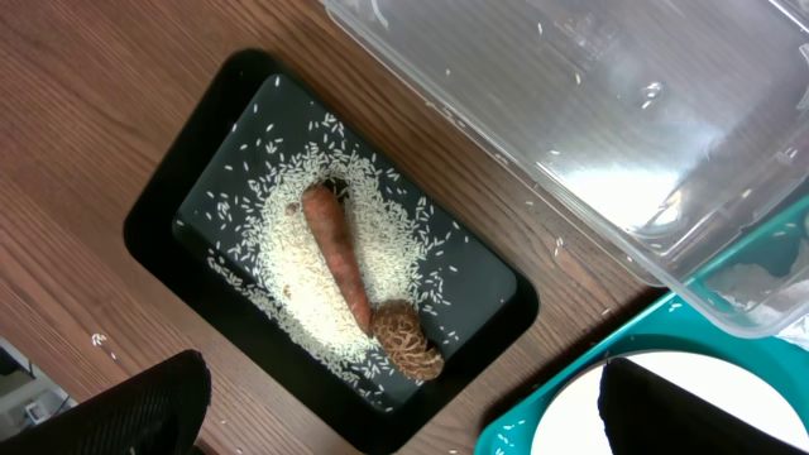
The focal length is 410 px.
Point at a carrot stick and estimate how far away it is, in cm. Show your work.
Position in the image: (319, 201)
Edges: (311, 186), (370, 322)
Size in the image = sqrt((370 - 311)^2 + (322 - 186)^2) = 148 px
Actual size ≈ 11.2 cm
Distance from the camera = focal length * actual size / size in the image = 410 * 11.2 / 148 = 31.0 cm
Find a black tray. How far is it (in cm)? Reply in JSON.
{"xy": [172, 235], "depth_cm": 34.1}
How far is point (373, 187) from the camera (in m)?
0.310
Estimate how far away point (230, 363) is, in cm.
36.3
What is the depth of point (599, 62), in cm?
27.1
